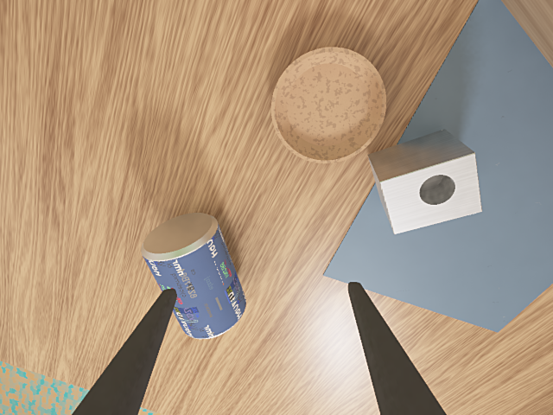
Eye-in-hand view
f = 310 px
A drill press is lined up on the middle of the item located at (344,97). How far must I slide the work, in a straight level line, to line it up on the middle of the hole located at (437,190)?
Around 92 mm.
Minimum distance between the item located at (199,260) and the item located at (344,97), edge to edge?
Around 98 mm.
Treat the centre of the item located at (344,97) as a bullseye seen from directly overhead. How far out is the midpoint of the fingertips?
Around 49 mm.
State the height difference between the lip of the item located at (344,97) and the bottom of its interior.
Around 12 mm.
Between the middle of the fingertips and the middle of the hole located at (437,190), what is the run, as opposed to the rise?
Around 113 mm.
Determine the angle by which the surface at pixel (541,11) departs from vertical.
Around 0 deg.
